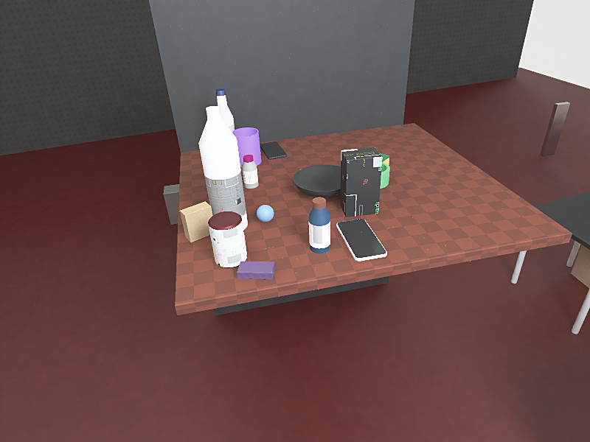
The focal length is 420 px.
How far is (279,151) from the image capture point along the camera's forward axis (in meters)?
1.471

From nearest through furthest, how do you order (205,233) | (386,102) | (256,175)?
1. (205,233)
2. (256,175)
3. (386,102)

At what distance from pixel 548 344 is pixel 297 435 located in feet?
3.945

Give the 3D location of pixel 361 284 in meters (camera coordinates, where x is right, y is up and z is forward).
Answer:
(0.356, -0.345, 2.242)

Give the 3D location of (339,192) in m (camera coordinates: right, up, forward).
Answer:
(0.123, 0.078, 1.147)

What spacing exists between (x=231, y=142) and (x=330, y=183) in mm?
402

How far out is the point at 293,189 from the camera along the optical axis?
123.9cm

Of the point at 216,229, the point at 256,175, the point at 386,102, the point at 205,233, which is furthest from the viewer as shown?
the point at 386,102

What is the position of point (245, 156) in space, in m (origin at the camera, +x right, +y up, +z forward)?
(-0.147, 0.191, 1.227)

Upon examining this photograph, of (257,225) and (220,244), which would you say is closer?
(220,244)

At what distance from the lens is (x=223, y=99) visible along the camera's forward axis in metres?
1.366

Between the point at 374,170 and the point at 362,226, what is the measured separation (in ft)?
0.467

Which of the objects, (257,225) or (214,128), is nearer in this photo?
(214,128)

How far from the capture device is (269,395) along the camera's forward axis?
5.650 ft

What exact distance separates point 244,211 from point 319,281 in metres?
0.286

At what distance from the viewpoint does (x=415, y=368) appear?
1801mm

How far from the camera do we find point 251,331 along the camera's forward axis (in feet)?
6.657

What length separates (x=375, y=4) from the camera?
152.2cm

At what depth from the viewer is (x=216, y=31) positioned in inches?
57.29

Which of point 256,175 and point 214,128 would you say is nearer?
point 214,128

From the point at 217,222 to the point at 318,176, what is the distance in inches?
18.43

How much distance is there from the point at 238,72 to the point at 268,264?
91.7cm

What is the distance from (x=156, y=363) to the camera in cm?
189.1
